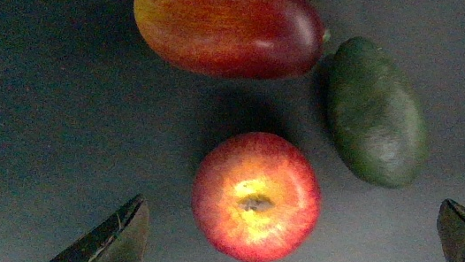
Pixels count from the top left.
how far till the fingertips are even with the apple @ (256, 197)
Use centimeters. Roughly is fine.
about 7 centimeters

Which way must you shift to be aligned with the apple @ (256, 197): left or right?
left

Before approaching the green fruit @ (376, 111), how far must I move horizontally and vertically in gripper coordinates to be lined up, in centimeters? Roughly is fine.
right: 6 centimeters and down: 2 centimeters

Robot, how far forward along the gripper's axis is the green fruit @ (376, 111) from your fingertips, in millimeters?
about 103 millimeters

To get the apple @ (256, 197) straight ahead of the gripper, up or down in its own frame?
down

